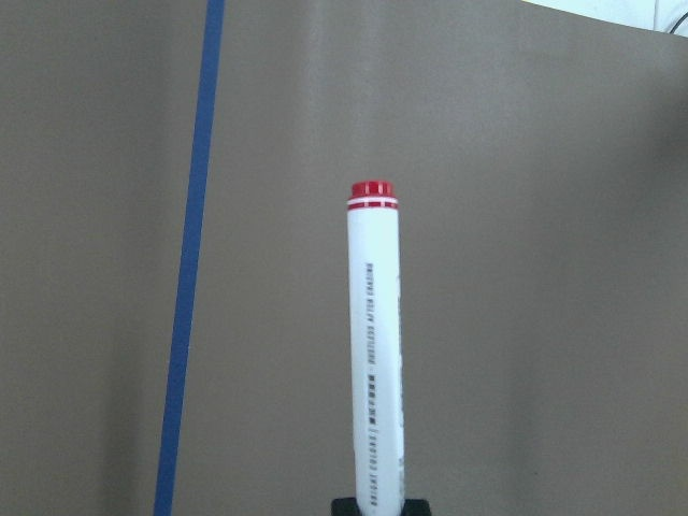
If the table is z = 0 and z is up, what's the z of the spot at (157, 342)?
Its height is 0 mm.

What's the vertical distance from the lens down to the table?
It's 311 mm up.

